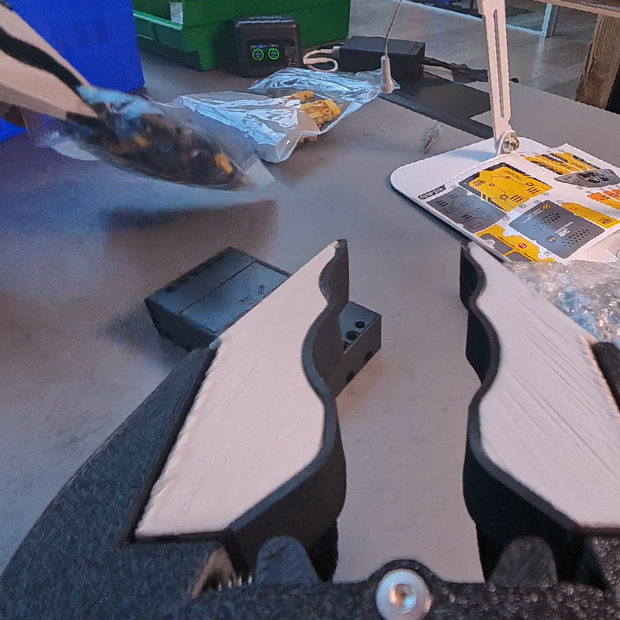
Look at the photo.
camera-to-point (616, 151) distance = 400 millimeters
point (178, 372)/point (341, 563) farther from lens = point (341, 563)
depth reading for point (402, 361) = 238 millimeters
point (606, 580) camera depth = 52 millimeters
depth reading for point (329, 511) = 76 millimeters
